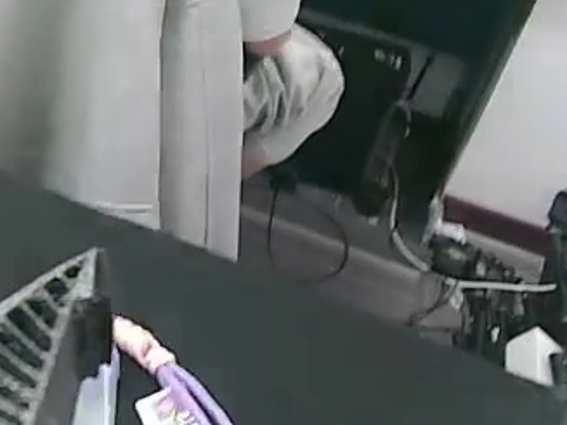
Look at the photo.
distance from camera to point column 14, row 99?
Approximately 63.1 cm.

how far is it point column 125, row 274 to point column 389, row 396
Approximately 16.1 cm.

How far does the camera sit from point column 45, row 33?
Approximately 60.9 cm.

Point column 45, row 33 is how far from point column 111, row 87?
Approximately 7.0 cm.

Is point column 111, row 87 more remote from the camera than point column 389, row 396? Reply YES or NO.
YES.

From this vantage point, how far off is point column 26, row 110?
Approximately 63.6 cm.

